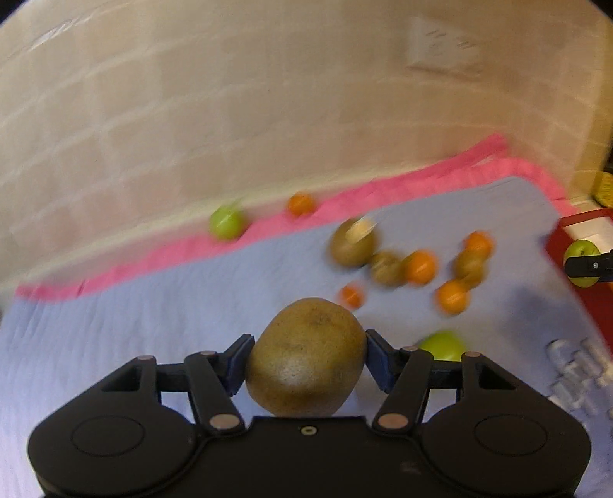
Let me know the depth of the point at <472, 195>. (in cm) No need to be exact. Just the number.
45
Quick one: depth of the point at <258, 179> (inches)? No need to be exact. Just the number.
15
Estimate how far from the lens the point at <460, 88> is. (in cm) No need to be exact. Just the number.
40
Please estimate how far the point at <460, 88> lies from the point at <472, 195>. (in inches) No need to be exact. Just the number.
8
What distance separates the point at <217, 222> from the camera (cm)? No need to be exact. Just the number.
35
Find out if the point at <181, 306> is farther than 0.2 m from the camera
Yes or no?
yes
